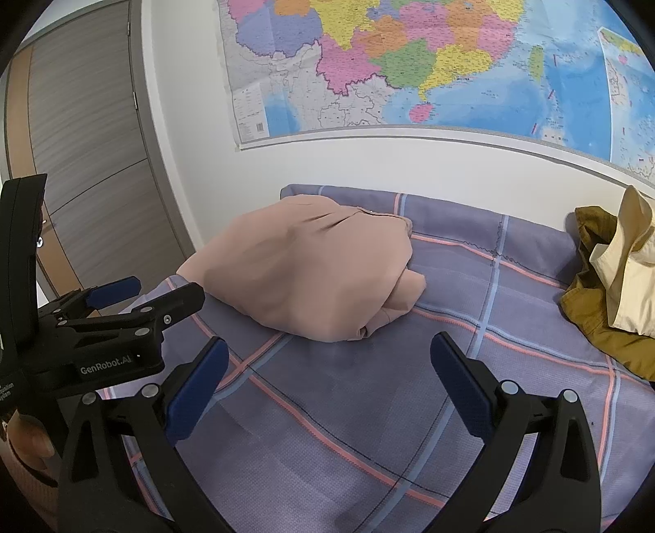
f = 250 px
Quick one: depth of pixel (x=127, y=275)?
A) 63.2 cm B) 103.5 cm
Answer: B
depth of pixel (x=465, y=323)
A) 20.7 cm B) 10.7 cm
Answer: A
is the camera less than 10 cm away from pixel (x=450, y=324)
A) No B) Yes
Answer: A
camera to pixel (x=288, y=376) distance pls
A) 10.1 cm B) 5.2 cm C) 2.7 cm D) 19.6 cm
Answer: D
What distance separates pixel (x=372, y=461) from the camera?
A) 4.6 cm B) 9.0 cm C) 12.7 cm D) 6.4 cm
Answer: C
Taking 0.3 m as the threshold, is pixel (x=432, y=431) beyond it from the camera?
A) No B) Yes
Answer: A
